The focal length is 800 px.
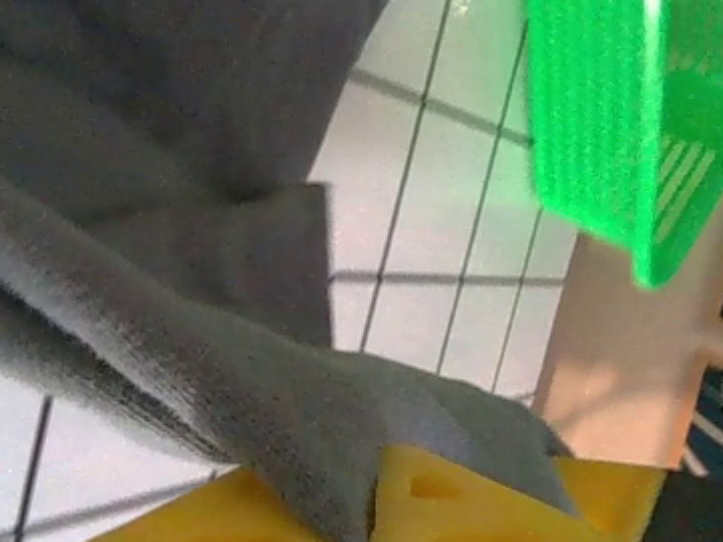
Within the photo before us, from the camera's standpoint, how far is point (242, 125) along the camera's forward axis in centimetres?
31.0

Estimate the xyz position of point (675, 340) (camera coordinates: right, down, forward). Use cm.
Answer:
(27.9, 6.0, 72.2)

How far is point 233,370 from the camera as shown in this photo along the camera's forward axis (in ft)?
0.264

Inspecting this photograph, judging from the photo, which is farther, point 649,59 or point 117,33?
point 649,59

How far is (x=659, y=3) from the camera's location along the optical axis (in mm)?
399

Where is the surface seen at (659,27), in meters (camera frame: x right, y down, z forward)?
(0.155, -0.127, 0.407)

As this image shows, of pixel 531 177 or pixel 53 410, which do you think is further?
pixel 531 177

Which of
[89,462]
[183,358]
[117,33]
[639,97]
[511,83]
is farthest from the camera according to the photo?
[511,83]

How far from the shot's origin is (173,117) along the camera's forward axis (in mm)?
284

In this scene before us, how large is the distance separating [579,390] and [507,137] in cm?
33.0

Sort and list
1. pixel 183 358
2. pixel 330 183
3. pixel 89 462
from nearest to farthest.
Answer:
pixel 183 358
pixel 89 462
pixel 330 183

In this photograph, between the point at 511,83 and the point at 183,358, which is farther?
the point at 511,83

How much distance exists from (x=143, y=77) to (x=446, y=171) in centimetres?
24.0

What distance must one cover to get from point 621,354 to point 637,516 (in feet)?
1.761

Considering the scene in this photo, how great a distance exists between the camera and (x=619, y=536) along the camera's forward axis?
23.2 centimetres

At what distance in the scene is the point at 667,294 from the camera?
0.726 m

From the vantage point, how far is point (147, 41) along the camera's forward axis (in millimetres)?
267

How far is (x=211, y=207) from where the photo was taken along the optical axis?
11.50 inches

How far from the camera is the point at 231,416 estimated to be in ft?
0.252

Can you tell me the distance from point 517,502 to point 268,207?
0.245 m

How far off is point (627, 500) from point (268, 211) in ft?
0.533

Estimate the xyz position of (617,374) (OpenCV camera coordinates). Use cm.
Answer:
(23.4, 9.3, 74.8)
